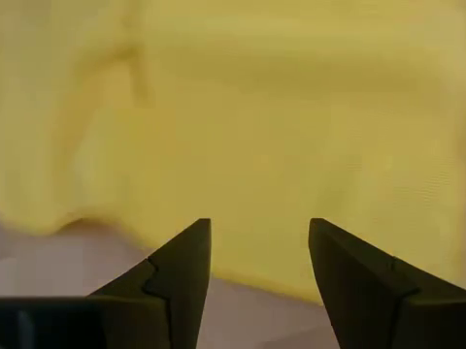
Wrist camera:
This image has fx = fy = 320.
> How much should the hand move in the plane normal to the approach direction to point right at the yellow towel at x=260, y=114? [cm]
right by 0.5 centimetres / up by 2.1 centimetres
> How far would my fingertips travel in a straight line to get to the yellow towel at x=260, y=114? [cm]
about 11.1 centimetres
